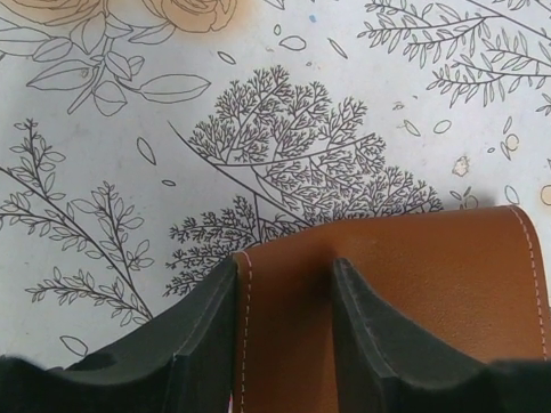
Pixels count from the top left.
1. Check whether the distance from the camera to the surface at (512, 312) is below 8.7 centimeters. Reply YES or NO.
NO
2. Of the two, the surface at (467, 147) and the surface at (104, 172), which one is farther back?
The surface at (467, 147)
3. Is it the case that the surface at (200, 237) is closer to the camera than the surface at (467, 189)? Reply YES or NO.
YES
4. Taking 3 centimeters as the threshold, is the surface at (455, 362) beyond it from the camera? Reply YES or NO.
YES
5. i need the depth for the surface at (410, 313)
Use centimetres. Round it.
15 centimeters
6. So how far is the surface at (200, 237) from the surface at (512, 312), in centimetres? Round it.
10 centimeters
